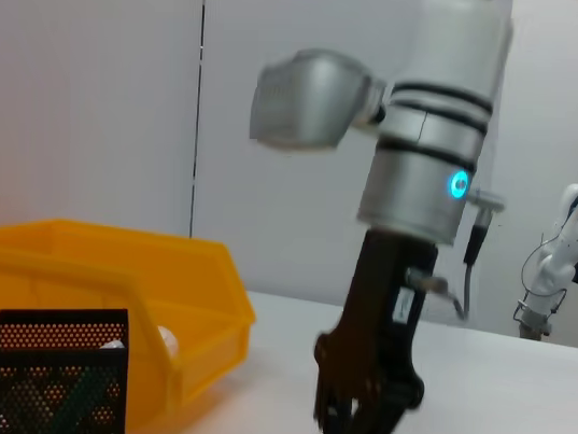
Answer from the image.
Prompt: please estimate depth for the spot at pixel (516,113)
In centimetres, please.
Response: Approximately 246.0 cm.

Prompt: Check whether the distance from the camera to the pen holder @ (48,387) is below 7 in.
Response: Nope.

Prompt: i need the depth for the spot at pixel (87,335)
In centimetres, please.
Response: Roughly 39.8 cm.

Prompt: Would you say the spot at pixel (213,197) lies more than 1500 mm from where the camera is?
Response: Nope.

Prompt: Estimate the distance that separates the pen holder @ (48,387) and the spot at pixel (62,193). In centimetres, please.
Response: Around 39.9 cm.

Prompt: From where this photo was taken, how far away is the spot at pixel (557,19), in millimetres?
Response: Estimated at 2395 mm.

